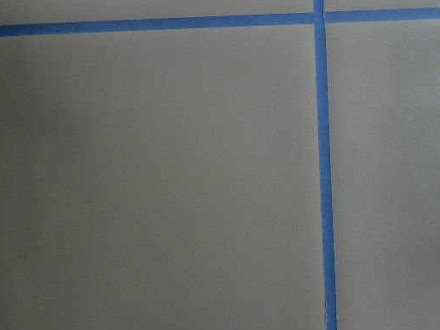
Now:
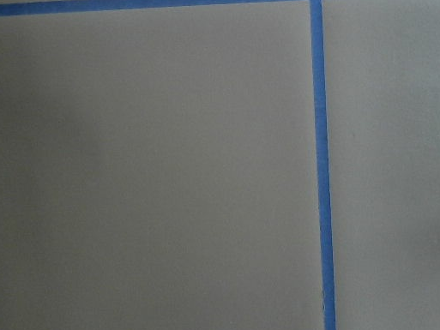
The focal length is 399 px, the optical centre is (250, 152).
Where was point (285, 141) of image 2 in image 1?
[289, 157]
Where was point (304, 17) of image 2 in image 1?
[309, 40]
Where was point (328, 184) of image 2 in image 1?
[330, 199]
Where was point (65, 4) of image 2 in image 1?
[82, 25]
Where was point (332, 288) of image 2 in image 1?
[334, 299]
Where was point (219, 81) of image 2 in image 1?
[227, 100]
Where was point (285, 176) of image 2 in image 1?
[289, 190]
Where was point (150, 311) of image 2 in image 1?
[158, 321]
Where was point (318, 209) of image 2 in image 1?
[321, 223]
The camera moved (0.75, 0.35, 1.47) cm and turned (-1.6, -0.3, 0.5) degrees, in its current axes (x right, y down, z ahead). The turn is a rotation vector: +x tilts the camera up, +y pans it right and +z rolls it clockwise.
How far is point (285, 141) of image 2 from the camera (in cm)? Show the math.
Same point in image 1: (289, 157)
Lens distortion: small
Corrected for the turn = (289, 157) rotated by (1.6, 0.3, -0.5) degrees = (291, 146)
Shift in x = 291 - 285 = 6 px, too small to triangulate
Estimated depth ≈ 33.2 cm
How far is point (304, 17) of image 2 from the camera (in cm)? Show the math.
Same point in image 1: (309, 40)
Lens distortion: small
Corrected for the turn = (309, 40) rotated by (1.6, 0.3, -0.5) degrees = (311, 27)
Shift in y = 27 - 17 = 10 px
Pixels from centre = 27 - 152 = -125 px
Depth = (focal length * move down - pixels from centre * move ahead) / shift = (399 * 0.35 - (-125) * 1.47) / 10 = (139.65 - (-183.75)) / 10 = 323.4 / 10 = 32.3 cm
